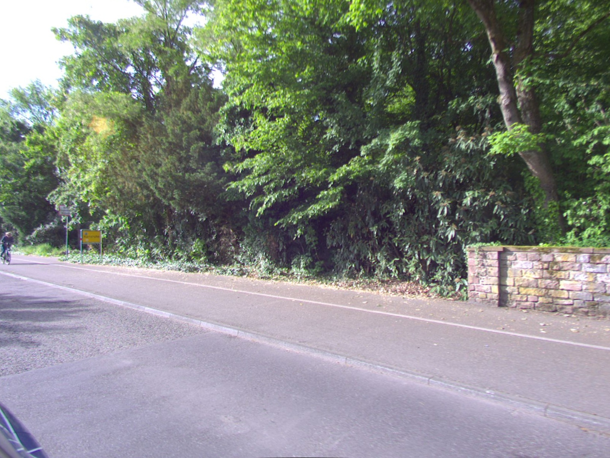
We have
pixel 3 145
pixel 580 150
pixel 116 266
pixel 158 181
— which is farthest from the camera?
pixel 3 145

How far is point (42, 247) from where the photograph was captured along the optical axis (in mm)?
31676

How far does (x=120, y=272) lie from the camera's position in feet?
51.9

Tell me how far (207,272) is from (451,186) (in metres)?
9.20

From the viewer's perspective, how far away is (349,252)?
1270cm

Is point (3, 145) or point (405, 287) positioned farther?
point (3, 145)

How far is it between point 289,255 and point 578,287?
26.5 feet

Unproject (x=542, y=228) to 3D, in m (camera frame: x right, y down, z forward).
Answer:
(5.12, -0.02, 8.20)

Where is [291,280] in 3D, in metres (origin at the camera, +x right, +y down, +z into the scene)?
(-0.42, 1.50, 11.44)

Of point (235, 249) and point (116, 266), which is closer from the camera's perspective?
point (235, 249)

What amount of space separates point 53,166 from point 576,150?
4111 cm

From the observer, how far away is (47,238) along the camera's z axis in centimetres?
3453

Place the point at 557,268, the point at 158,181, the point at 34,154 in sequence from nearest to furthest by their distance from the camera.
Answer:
the point at 557,268 → the point at 158,181 → the point at 34,154

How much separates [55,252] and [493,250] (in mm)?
34433

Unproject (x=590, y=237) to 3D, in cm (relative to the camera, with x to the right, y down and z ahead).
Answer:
(562, 15, 749)

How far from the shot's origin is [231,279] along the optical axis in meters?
12.6

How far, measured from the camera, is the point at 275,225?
41.2ft

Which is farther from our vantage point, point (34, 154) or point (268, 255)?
point (34, 154)

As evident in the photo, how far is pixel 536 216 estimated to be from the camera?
316 inches

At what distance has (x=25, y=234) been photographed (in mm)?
32793

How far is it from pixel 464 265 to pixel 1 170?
3947cm

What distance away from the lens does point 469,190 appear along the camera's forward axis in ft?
30.4

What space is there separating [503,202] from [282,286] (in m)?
5.89
